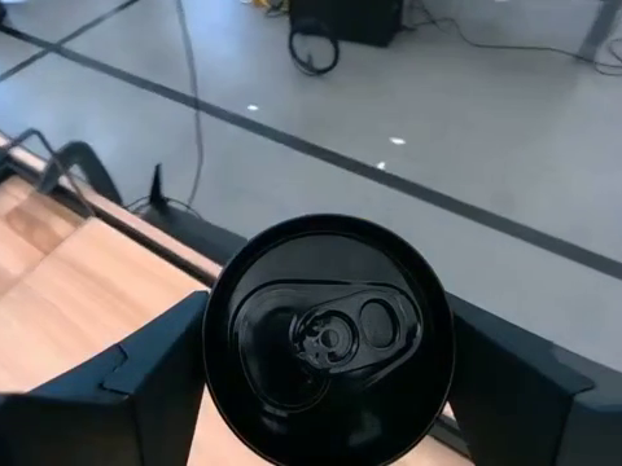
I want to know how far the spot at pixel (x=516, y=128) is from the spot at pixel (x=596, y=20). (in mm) Around 947mm.
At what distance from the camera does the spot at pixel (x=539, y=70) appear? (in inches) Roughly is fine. Maybe 87in.
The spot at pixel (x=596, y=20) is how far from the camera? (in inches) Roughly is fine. 91in, roughly.
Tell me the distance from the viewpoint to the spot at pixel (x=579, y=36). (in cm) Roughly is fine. I'd say 237cm.
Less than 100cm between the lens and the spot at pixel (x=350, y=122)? No.
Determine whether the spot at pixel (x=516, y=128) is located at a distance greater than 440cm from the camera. No.
